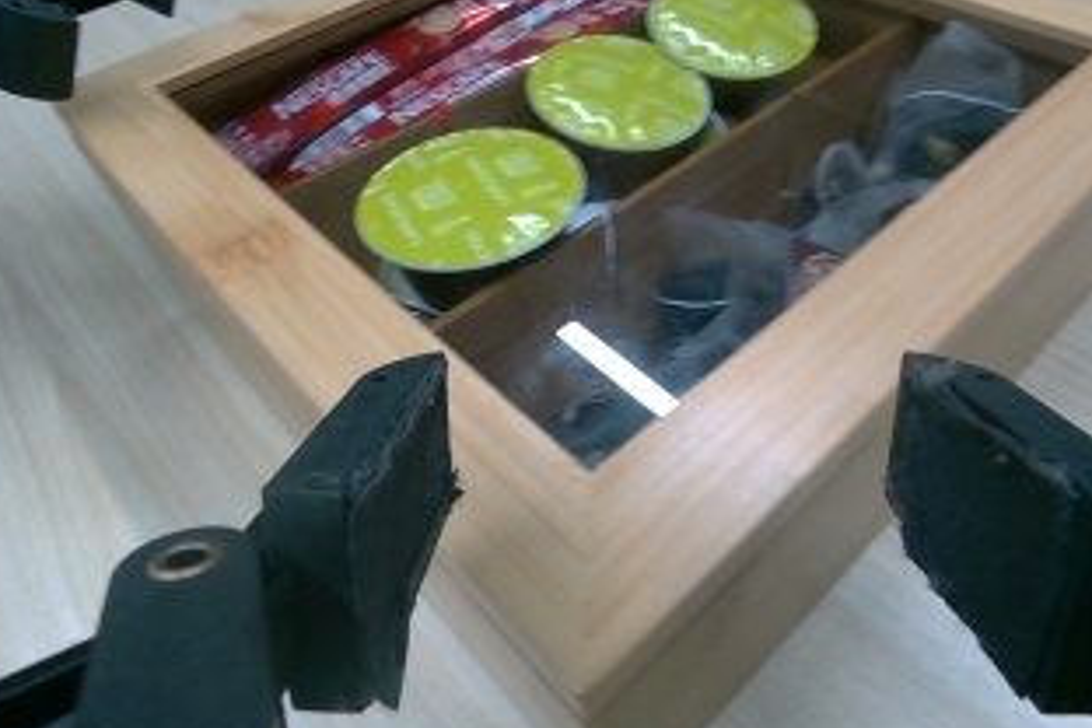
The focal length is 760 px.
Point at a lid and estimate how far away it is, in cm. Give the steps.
Pixel: (474, 197)
Edges: (358, 201), (579, 201)
Span in the image = 579 - 358 = 221 px
Real span ≈ 5.3 cm
Depth = focal length · real span / span in the image = 760 · 5.3 / 221 = 18.2 cm
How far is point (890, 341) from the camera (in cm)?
13.3
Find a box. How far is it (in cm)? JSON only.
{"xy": [635, 565], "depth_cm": 10.8}
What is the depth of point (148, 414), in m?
0.25
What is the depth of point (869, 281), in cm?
14.3
